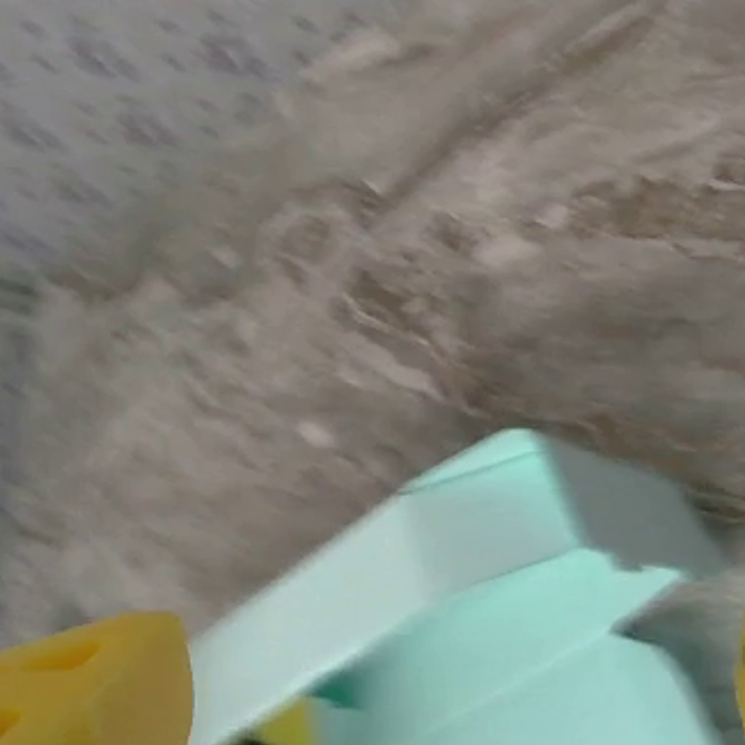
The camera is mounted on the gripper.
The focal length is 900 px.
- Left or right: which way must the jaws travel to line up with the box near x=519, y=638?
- right
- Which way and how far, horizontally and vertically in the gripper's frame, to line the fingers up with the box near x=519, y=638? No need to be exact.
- right by 3 centimeters; down by 19 centimeters
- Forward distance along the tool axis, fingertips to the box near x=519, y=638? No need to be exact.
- 19 centimeters
